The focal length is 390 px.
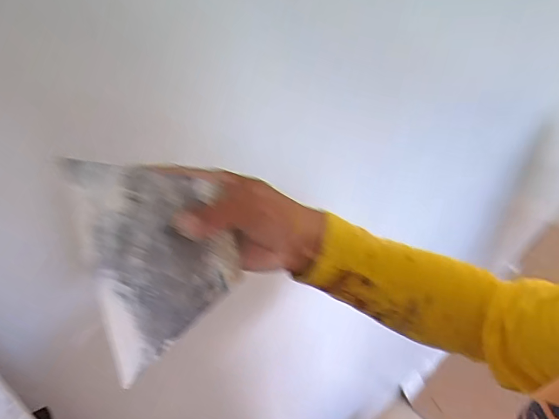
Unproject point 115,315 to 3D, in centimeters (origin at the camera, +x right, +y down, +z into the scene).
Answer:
(-10.5, 6.8, 24.8)

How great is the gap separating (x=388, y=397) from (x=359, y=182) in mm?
911

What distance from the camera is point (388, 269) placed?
0.361m

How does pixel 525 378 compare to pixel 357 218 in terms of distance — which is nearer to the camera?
pixel 525 378

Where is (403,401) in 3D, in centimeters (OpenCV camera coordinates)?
(51.4, 79.5, 160.0)

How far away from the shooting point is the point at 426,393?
1602 millimetres

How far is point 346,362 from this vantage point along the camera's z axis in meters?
1.578

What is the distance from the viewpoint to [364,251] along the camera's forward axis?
352 millimetres

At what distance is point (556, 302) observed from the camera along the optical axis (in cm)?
30.8

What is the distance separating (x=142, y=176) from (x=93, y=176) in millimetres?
31

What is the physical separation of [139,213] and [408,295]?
0.252 meters

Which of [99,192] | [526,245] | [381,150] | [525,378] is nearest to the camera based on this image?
[99,192]

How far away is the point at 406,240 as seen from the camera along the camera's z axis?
212.4 centimetres

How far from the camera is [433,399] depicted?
1.593m

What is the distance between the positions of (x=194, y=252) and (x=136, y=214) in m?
0.048

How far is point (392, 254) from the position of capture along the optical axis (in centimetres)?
36.8

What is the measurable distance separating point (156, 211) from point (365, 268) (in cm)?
19.1

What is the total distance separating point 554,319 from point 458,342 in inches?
3.89

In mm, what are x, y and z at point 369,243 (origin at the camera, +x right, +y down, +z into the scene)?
(84, 31, 358)

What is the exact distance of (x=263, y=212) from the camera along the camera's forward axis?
0.283 m

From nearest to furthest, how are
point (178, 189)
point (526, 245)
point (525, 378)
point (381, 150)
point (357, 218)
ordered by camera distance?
point (178, 189)
point (525, 378)
point (381, 150)
point (357, 218)
point (526, 245)

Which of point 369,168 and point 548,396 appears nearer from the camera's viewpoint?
point 548,396

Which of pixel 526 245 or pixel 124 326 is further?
pixel 526 245
